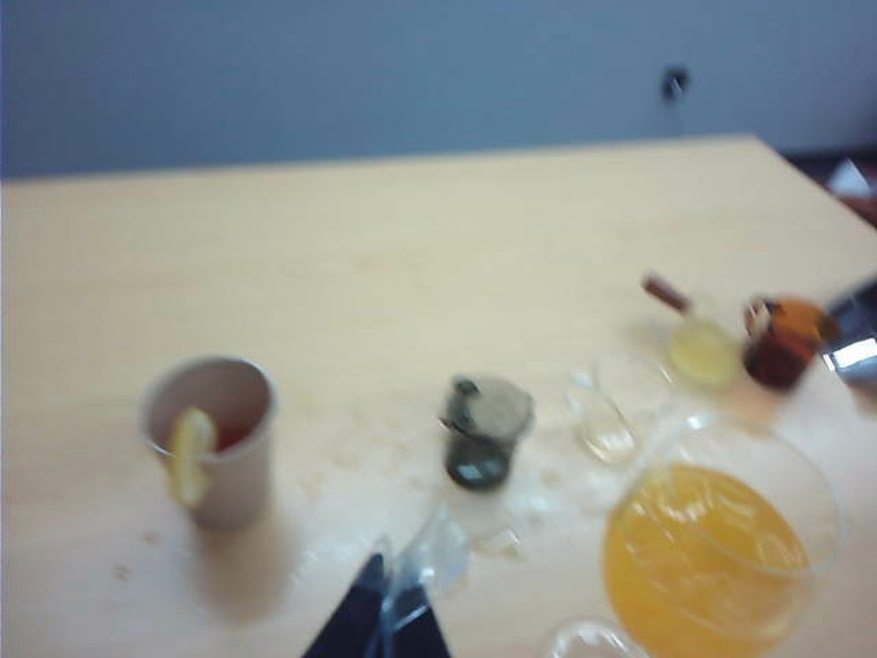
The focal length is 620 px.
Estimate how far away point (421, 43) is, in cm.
167.7
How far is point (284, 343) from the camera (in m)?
0.525
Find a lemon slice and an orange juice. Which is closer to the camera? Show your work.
Lemon slice: at (193, 435), depth ~ 32.1 cm
Orange juice: at (705, 565), depth ~ 23.8 cm
Comparison: 23.8 < 32.1
Closer to the camera: orange juice
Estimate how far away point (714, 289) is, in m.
0.649
